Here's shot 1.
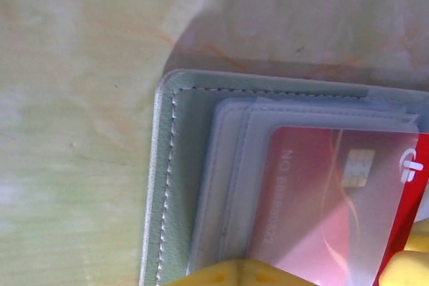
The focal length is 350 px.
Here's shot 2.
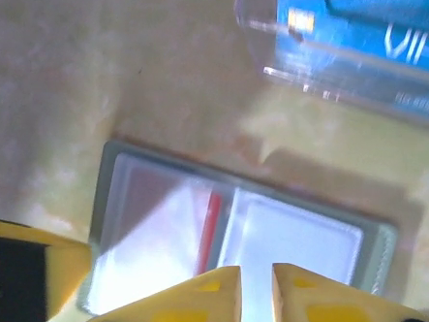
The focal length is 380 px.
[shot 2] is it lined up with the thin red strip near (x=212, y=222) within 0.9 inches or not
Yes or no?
no
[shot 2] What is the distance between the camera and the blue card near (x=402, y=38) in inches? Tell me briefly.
Maybe 5.3 inches.
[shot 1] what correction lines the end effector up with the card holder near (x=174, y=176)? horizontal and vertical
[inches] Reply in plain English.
0.6 inches to the left and 1.1 inches up in the gripper frame.
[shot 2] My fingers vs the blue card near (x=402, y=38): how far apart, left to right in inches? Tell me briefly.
2.1 inches to the right.
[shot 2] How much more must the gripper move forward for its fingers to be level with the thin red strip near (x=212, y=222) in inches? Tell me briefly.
3.3 inches more.
